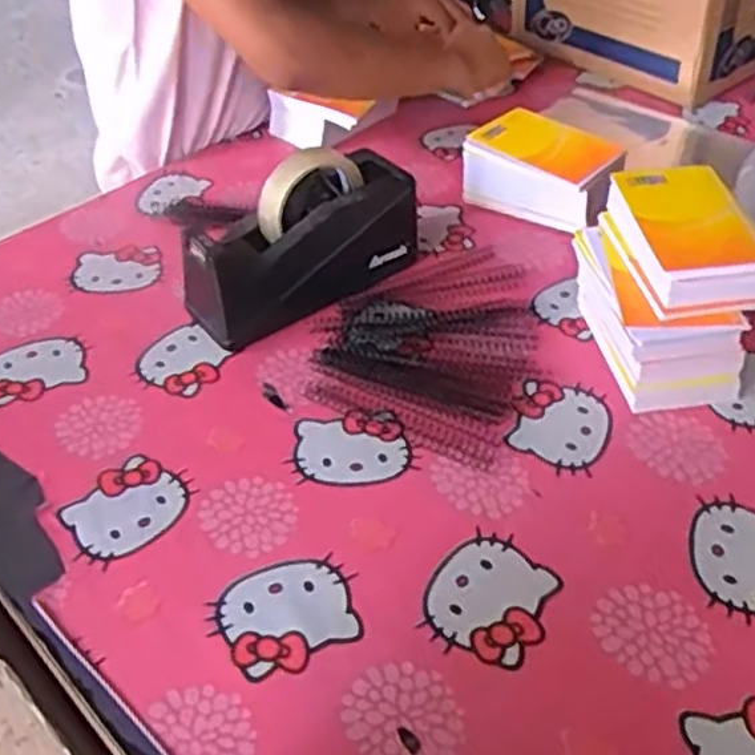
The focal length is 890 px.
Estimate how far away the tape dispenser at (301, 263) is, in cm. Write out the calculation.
Edge pixels: (184, 290), (415, 181)
Actual size ≈ 21.4 cm
Apparent size = √((415 − 184)² + (290 − 181)²) = 255 px
Depth = focal length × actual size / apparent size = 890 × 21.4 / 255 = 74.7 cm
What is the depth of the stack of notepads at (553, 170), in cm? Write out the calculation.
Edge pixels: (462, 145), (607, 193)
Actual size ≈ 15.0 cm
Apparent size = √((607 − 462)² + (193 − 145)²) = 153 px
Depth = focal length × actual size / apparent size = 890 × 15.0 / 153 = 87.3 cm
